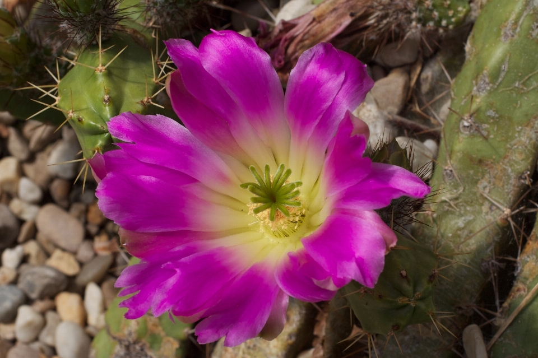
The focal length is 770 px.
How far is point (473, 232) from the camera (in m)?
0.231
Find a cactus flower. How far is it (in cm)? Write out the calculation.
Position in the image: (248, 187)
Endpoints: (139, 316), (357, 61)
Apparent size = sqrt((357 - 139)^2 + (316 - 61)^2) = 335 px
Actual size ≈ 8.2 cm
Depth = focal length * actual size / apparent size = 770 * 8.2 / 335 = 18.8 cm
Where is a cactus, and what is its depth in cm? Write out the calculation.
Position in the image: (106, 89)
Endpoints: (77, 135), (136, 43)
Apparent size = sqrt((136 - 77)^2 + (135 - 43)^2) = 109 px
Actual size ≈ 3.1 cm
Depth = focal length * actual size / apparent size = 770 * 3.1 / 109 = 21.9 cm
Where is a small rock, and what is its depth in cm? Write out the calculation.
Position in the image: (375, 121)
Endpoints: (364, 100), (385, 142)
Apparent size = sqrt((385 - 364)^2 + (142 - 100)^2) = 47 px
Actual size ≈ 1.6 cm
Depth = focal length * actual size / apparent size = 770 * 1.6 / 47 = 26.2 cm
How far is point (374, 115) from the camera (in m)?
0.269
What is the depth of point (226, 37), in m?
0.191
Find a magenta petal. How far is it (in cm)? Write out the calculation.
Position in the image: (162, 206)
Endpoints: (96, 193), (248, 223)
Apparent size = sqrt((248 - 96)^2 + (223 - 193)^2) = 155 px
Actual size ≈ 3.8 cm
Depth = focal length * actual size / apparent size = 770 * 3.8 / 155 = 18.9 cm
